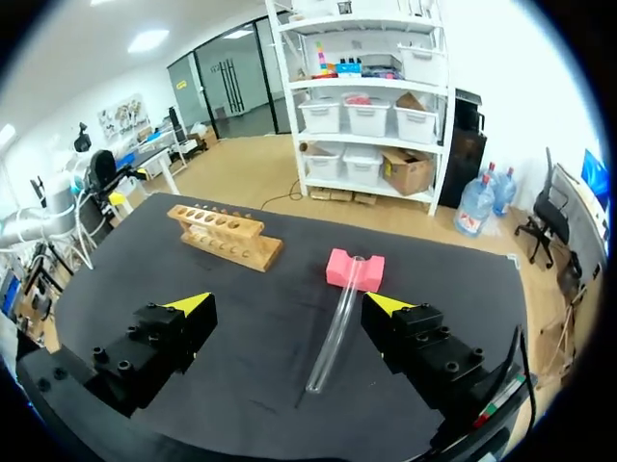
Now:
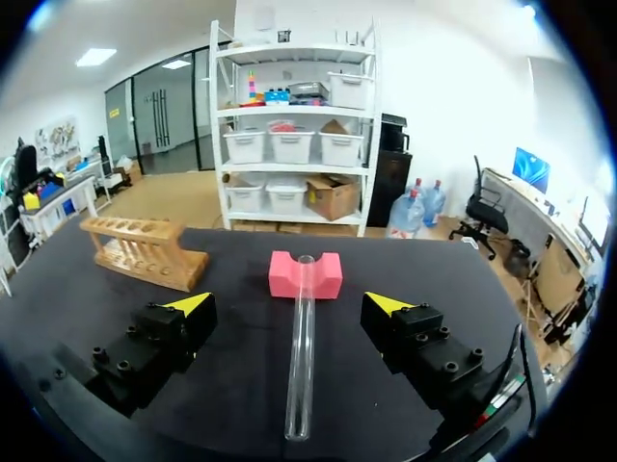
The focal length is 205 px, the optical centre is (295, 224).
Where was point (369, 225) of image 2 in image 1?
[441, 204]
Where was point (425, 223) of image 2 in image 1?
[495, 212]
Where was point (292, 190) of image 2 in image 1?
[368, 161]
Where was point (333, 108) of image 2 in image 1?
[406, 82]
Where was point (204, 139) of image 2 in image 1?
[280, 102]
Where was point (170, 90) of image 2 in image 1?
[237, 59]
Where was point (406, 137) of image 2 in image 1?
[481, 116]
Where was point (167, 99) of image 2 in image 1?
[235, 67]
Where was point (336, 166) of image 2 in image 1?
[412, 142]
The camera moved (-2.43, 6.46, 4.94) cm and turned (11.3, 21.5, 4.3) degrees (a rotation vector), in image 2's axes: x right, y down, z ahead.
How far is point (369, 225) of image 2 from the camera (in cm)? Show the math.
Same point in image 1: (441, 204)
Lens distortion: too large to triangulate
Estimated depth ≈ 175.6 cm
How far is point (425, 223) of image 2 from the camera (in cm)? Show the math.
Same point in image 1: (495, 212)
Lens distortion: too large to triangulate
Estimated depth ≈ 174.7 cm
